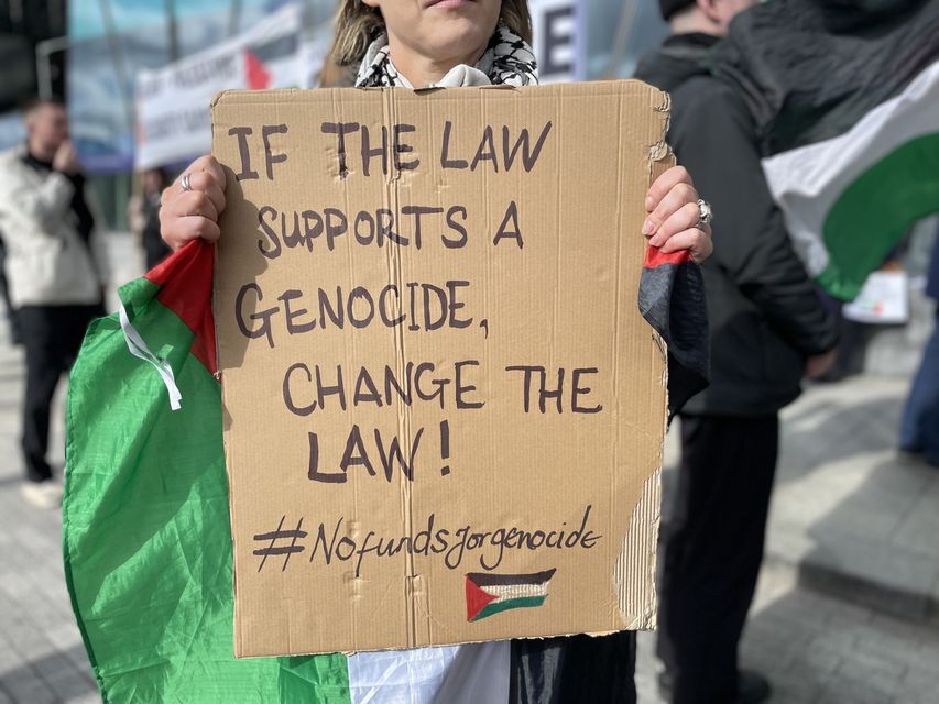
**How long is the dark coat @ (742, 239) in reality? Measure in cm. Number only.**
72.8

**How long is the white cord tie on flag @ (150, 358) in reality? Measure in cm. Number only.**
14.5

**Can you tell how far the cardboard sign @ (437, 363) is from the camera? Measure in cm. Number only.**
153.2

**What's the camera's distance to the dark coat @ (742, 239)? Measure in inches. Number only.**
86.6

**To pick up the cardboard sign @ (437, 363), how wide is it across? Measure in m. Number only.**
0.570

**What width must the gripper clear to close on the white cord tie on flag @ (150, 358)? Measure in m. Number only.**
0.015

